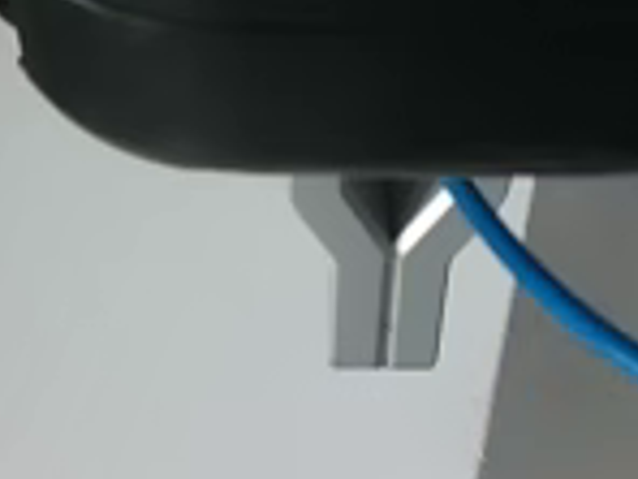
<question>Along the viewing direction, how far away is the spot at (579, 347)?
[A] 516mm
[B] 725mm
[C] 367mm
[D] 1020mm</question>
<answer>C</answer>
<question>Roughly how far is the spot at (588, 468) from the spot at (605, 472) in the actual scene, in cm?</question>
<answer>0.5cm.</answer>
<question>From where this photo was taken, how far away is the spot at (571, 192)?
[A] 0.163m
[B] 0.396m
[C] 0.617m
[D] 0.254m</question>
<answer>B</answer>
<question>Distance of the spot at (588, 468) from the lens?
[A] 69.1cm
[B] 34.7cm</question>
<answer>B</answer>
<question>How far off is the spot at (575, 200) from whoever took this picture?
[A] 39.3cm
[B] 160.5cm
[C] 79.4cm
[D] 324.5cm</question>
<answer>A</answer>
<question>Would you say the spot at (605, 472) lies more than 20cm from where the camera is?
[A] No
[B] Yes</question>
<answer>B</answer>
